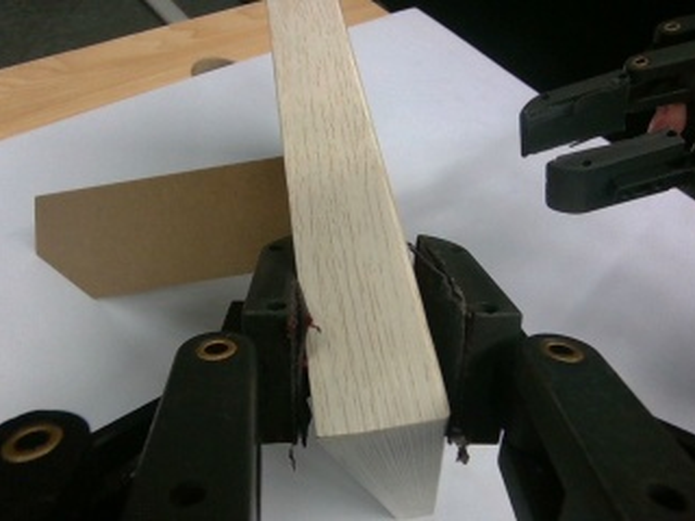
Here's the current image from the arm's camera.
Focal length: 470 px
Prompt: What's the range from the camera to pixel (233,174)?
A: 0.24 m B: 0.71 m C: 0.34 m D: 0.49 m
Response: A: 0.24 m

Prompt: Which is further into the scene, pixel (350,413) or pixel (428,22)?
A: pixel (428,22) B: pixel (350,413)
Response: A: pixel (428,22)

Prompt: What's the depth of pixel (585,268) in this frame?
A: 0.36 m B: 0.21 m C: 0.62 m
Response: A: 0.36 m

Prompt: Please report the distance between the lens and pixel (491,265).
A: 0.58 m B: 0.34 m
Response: B: 0.34 m

